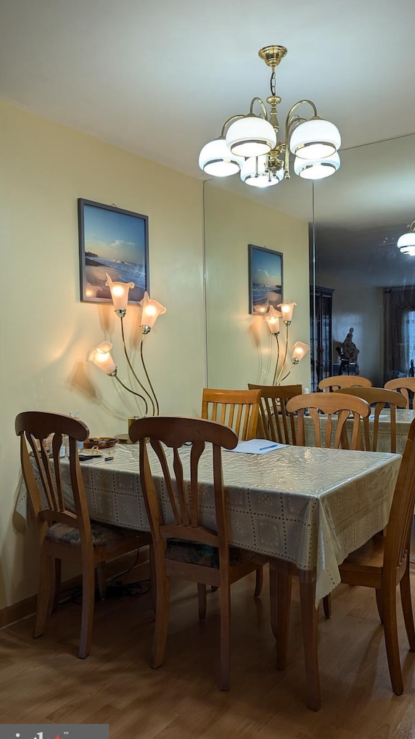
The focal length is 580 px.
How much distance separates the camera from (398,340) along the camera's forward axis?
11.4ft

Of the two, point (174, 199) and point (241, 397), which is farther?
point (174, 199)

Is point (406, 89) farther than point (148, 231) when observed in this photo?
No

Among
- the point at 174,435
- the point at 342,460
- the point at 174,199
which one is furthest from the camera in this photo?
the point at 174,199

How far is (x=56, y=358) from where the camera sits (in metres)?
3.11

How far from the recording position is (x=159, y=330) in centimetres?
387

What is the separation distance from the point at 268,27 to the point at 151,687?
2530 millimetres

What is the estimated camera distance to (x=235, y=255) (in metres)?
4.29

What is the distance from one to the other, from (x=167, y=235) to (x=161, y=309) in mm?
646

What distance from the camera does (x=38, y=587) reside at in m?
2.93

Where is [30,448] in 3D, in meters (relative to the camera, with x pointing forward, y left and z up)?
(2.87, 0.87, -0.39)

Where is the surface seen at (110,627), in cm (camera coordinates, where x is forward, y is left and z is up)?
(272, 45, -119)

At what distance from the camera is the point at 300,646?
2.49 meters

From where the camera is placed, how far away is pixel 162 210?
3886 millimetres

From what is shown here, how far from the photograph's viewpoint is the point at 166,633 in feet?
7.71

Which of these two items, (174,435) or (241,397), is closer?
(174,435)

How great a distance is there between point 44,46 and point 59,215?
937 mm

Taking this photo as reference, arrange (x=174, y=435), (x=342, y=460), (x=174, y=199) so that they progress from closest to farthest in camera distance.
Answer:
(x=174, y=435)
(x=342, y=460)
(x=174, y=199)

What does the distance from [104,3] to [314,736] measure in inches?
102

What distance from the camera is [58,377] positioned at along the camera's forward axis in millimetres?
3126

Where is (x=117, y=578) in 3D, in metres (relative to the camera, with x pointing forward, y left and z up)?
(3.36, 0.52, -1.19)

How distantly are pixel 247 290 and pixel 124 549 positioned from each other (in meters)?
2.27

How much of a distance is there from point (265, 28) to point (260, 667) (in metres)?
2.48
